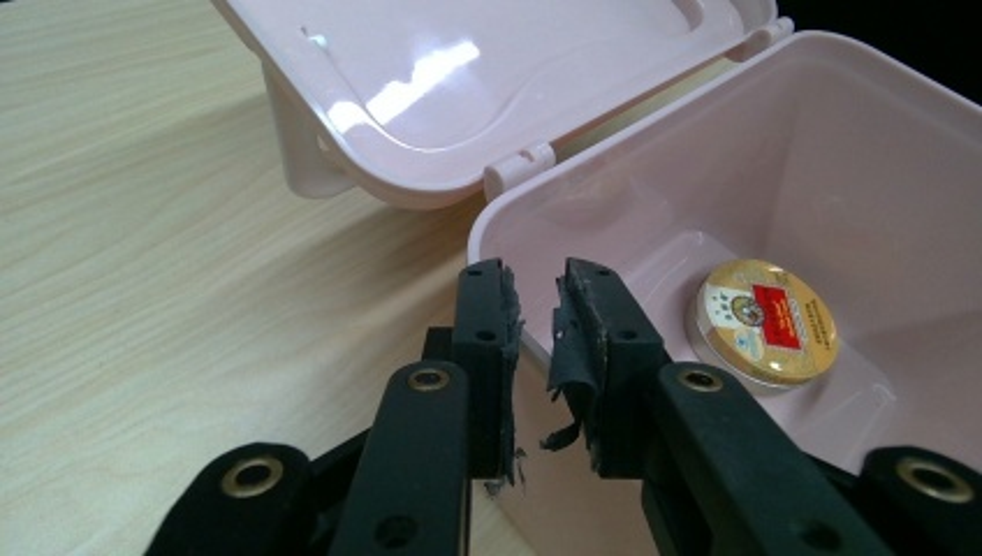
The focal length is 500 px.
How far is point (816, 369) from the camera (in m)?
0.231
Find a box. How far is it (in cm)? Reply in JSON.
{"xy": [802, 167], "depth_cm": 24.6}
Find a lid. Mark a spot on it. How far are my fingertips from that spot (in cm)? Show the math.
Where the fingertips would meet: at (536, 306), depth ≈ 11.2 cm
Lid: at (765, 325), depth ≈ 24.2 cm
Ahead = object depth - fingertip depth = 24.2 - 11.2 = 13.0 cm
Right of the fingertips ≈ 12.3 cm
Down from the fingertips ≈ 1.7 cm
Distance = sqrt(ahead^2 + right^2 + down^2) = sqrt(13.0^2 + 12.3^2 + 1.7^2) = 18.0 cm
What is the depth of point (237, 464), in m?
0.059
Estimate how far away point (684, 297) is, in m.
0.277
